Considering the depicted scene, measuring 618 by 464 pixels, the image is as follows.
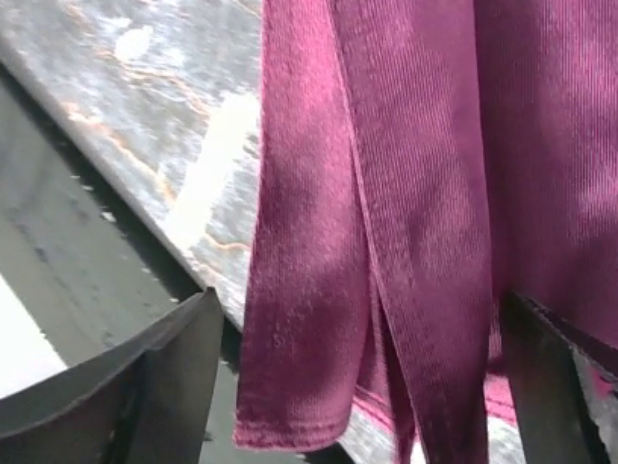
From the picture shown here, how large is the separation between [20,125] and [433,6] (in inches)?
9.30

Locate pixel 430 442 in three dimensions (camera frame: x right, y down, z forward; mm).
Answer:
(26, 44, 123)

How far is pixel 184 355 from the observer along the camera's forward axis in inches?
4.78

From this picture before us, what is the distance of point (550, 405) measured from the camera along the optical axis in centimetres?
10.7

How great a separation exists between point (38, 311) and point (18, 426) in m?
0.284

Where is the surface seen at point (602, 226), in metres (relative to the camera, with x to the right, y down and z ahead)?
(0.066, -0.001, 0.127)

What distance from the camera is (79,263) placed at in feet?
0.959

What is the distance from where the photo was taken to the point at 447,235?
4.80 inches

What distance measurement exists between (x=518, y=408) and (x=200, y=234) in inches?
5.35

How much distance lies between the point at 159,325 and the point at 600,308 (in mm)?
99

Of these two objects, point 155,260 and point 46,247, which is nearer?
point 155,260

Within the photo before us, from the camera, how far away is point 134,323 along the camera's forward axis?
0.906 feet

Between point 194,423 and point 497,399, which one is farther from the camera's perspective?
point 497,399

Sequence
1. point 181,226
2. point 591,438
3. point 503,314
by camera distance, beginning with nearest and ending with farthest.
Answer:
point 591,438 < point 503,314 < point 181,226

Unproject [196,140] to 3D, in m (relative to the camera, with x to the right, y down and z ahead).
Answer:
(-0.039, -0.032, 0.211)

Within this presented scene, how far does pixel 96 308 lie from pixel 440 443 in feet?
0.700

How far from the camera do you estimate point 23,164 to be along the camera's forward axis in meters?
0.298

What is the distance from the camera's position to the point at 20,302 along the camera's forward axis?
1.144ft

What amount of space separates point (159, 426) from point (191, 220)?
0.418ft

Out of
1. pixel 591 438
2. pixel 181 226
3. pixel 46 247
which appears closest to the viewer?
pixel 591 438

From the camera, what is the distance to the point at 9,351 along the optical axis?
15.27 inches

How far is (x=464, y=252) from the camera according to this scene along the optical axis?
0.124m

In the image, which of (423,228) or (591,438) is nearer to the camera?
(591,438)
